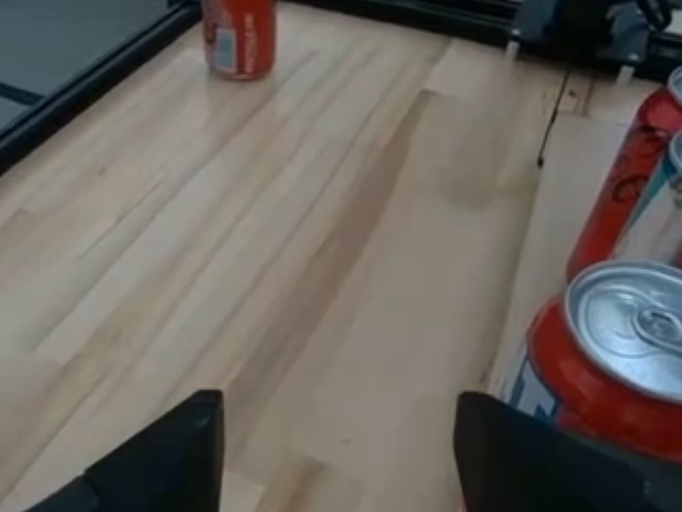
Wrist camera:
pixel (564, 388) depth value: 196 mm
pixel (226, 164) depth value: 527 mm
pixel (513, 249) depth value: 479 mm
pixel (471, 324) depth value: 423 mm
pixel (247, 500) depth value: 321 mm
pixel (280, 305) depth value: 421 mm
